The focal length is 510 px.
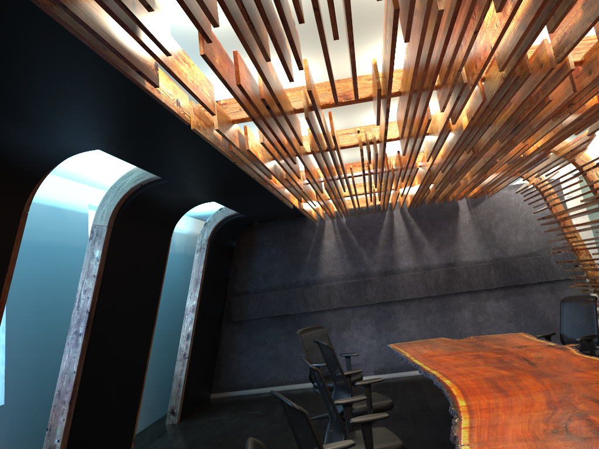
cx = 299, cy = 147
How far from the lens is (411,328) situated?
9274 mm

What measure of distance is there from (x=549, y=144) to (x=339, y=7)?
3.28 metres

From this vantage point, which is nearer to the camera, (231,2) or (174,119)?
(231,2)

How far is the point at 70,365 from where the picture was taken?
502 centimetres

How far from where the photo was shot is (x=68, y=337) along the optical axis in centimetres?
509

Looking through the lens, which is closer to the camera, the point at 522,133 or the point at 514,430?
the point at 514,430

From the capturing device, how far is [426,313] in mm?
9301

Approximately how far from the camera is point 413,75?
3021mm

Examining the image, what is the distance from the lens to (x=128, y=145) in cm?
403

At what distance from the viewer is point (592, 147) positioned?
845cm

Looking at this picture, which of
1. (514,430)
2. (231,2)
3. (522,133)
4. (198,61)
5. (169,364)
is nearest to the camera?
(231,2)

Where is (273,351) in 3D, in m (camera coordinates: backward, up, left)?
(-9.51, -3.79, 0.48)

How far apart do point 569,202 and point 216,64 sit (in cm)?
872

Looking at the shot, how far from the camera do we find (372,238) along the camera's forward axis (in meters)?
9.74

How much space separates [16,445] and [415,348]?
463cm

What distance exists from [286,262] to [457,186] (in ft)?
12.3

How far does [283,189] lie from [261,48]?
4.30m

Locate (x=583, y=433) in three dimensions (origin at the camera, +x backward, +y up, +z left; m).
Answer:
(-2.86, -1.60, -1.58)

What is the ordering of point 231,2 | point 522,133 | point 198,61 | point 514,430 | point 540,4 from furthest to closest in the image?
point 522,133, point 198,61, point 514,430, point 540,4, point 231,2

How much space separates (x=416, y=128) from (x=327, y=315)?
6197mm

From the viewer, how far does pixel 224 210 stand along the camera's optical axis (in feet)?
28.1

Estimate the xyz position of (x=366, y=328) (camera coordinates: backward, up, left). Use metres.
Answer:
(-9.38, -3.32, -1.22)

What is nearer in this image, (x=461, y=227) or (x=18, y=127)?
(x=18, y=127)
